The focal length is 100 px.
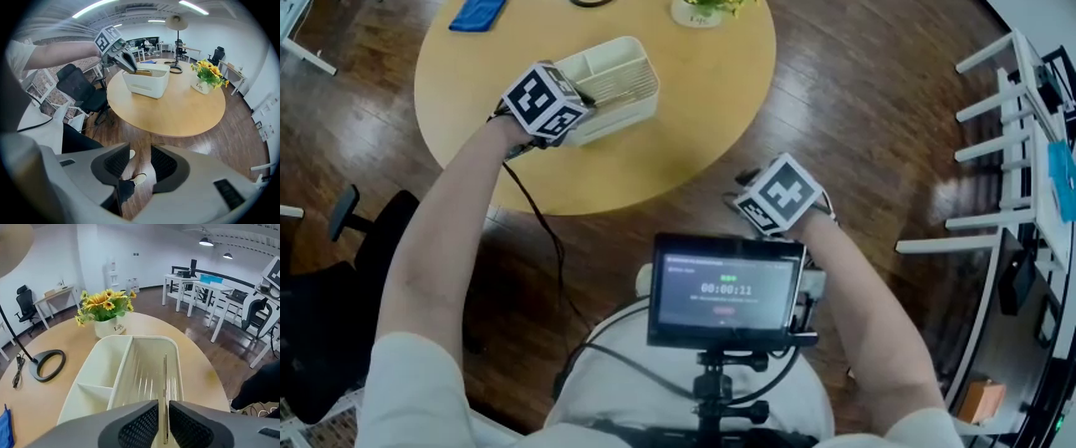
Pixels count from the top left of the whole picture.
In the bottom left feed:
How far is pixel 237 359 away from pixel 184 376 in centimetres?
142.1

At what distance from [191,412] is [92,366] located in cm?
18.4

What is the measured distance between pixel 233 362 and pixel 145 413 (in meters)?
1.563

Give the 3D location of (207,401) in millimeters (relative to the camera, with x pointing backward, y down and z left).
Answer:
(-196, 168, -166)

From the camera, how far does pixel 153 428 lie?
77mm

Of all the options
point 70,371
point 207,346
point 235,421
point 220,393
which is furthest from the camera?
point 207,346

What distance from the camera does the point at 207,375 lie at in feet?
0.866

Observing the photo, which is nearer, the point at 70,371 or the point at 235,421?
the point at 235,421

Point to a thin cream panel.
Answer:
(165, 379)

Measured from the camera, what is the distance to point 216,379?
0.242 metres

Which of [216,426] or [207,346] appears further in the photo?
[207,346]

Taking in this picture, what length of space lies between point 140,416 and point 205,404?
229 millimetres

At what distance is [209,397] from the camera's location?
0.203 metres

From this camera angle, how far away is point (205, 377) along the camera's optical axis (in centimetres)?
26.0

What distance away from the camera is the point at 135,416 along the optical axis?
0.216 feet

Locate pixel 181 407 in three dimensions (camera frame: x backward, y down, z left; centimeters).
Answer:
(-7.3, 6.3, -3.4)

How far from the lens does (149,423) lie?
7.4 cm

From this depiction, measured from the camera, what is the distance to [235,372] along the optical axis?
885mm

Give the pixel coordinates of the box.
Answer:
(117, 372)
